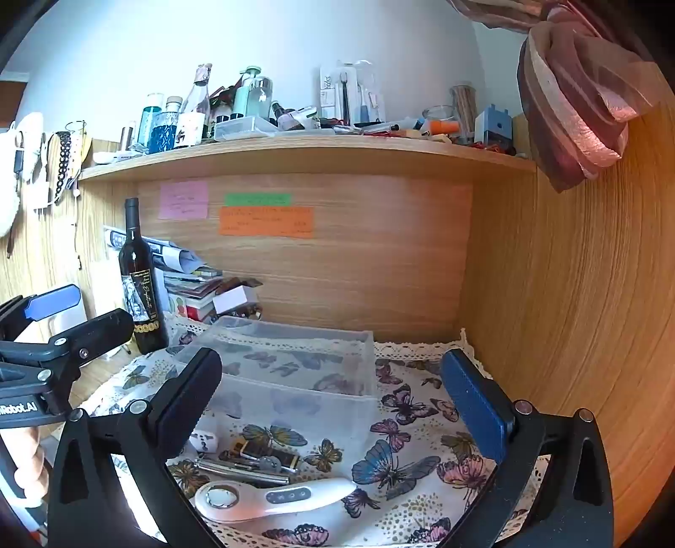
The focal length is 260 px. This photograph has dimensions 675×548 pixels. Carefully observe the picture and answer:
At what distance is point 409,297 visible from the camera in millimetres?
514

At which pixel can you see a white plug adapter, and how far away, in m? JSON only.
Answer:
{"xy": [203, 441], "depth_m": 0.216}

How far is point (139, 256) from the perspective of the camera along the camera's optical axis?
35.6cm

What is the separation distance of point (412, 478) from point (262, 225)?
19.33 inches

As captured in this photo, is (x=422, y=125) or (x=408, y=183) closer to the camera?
(x=422, y=125)

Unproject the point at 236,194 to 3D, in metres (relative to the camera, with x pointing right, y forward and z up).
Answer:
(-0.196, 0.489, 0.175)

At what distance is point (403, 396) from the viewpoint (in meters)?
0.344

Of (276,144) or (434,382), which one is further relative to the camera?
(434,382)

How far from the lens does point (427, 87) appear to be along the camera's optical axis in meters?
0.412

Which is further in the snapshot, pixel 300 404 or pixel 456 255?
pixel 456 255

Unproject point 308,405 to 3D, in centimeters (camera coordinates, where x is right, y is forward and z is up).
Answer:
(-2.6, 26.1, -14.0)

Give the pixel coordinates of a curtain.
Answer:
(582,106)

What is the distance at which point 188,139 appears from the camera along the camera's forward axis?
0.960 feet

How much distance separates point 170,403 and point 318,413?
23.6cm

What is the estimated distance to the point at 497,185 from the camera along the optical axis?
34.0 centimetres

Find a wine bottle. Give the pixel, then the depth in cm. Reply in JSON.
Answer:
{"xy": [139, 283], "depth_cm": 35.7}

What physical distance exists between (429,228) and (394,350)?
9.55 inches

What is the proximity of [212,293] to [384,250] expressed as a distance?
350 millimetres

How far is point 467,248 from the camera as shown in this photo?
472 millimetres

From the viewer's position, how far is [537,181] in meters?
0.232
